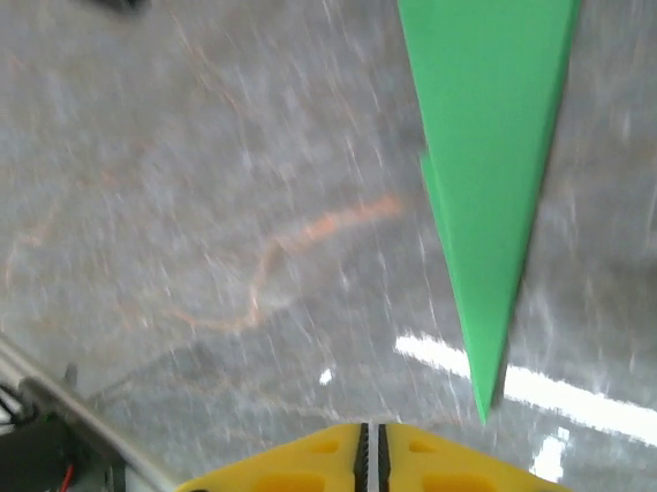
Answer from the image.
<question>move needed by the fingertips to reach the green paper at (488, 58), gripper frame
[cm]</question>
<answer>3.5 centimetres right, 7.2 centimetres up, 8.7 centimetres forward</answer>
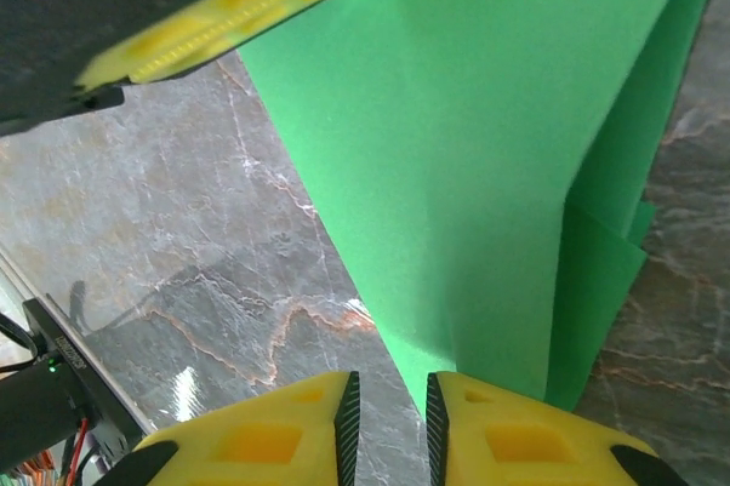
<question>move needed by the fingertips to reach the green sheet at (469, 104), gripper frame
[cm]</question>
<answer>1.3 centimetres right, 5.4 centimetres up, 1.1 centimetres forward</answer>
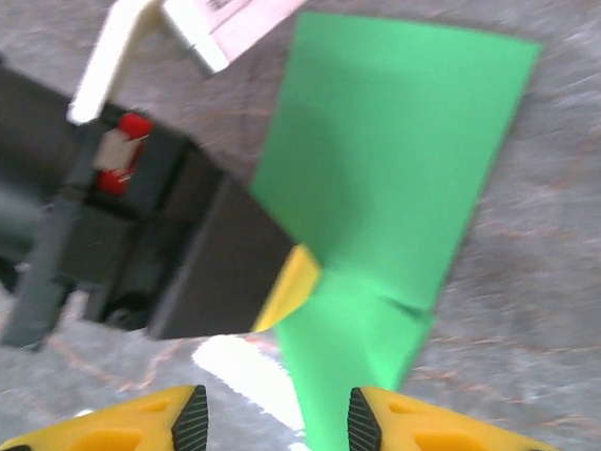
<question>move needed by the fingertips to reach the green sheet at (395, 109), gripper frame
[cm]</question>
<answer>4.8 centimetres right, 5.0 centimetres up, 10.6 centimetres forward</answer>
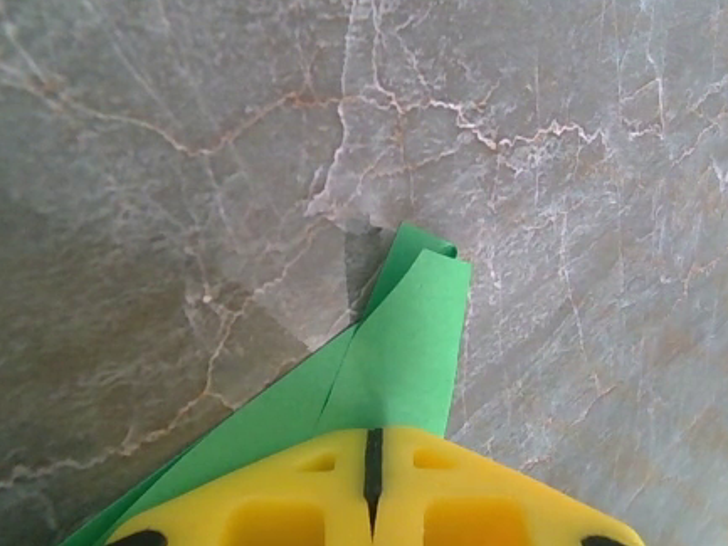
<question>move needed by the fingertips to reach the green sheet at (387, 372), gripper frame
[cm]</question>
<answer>0.2 centimetres right, 1.4 centimetres up, 0.2 centimetres forward</answer>
